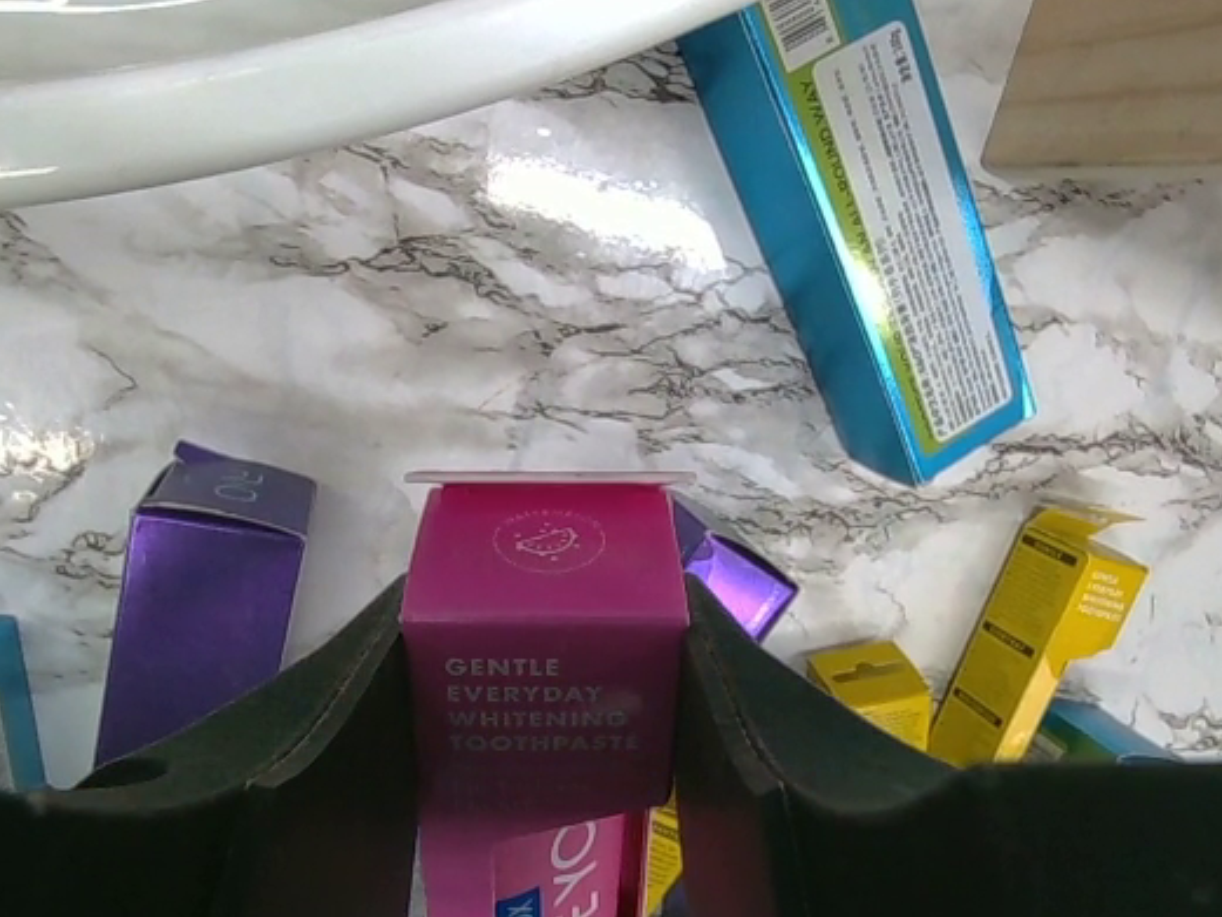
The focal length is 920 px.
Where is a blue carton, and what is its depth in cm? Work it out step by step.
Pixel: (817, 85)
Opposite edges: (767, 260), (969, 185)
Apparent size = √((969 - 767)² + (260 - 185)²) = 215 px
Real size ≈ 6.2 cm
Depth = focal length × real size / apparent size = 920 × 6.2 / 215 = 26.5 cm
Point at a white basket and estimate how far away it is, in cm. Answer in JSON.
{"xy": [41, 55], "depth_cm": 22.0}
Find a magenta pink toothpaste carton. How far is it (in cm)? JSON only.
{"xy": [547, 617], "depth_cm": 11.4}
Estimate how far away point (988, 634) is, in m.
0.364
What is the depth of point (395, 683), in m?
0.099
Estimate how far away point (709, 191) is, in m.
0.284
